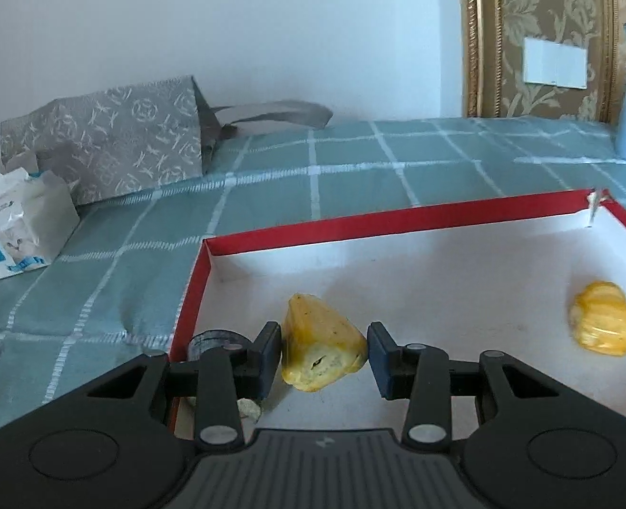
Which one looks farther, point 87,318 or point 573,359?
point 87,318

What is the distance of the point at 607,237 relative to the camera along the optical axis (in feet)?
0.728

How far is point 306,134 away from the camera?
1.562 ft

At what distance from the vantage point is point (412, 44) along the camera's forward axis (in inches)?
22.83

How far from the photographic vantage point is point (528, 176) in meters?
0.333

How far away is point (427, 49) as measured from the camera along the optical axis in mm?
585

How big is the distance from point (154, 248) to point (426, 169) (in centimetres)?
28.1

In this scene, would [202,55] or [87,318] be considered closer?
[87,318]

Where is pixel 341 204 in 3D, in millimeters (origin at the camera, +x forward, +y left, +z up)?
(317, -26, 45)

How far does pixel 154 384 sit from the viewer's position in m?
0.077

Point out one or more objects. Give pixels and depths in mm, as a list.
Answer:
- grey bag [109,142]: 353 mm
- shallow red box [423,214]: 235 mm

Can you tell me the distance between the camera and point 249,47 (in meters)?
0.573

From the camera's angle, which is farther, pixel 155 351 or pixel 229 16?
pixel 229 16

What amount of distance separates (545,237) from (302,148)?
302 millimetres

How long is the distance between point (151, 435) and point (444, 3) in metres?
0.725

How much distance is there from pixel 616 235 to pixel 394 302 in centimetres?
20.3

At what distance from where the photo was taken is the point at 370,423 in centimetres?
14.9

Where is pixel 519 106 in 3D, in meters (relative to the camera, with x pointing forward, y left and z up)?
(0.562, -0.396, 0.283)
